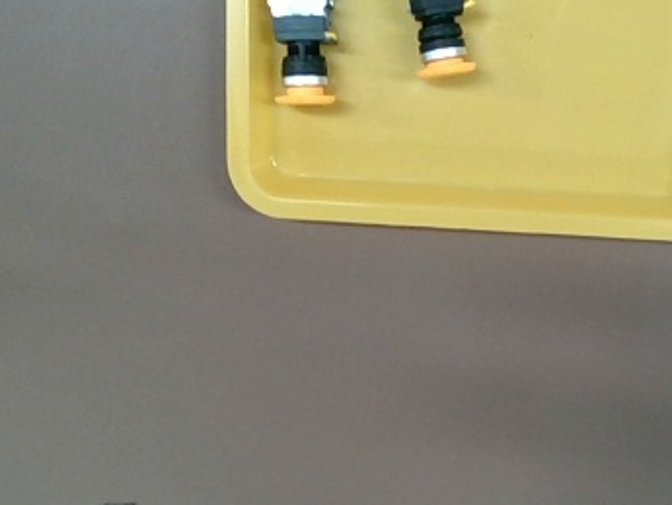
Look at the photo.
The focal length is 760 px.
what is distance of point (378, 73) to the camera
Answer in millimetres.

505

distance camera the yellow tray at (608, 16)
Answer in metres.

0.475

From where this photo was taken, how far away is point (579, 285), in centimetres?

51.8

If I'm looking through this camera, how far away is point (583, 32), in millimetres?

479

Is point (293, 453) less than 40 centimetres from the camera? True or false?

false

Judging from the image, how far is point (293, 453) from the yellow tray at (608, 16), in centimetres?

38.5

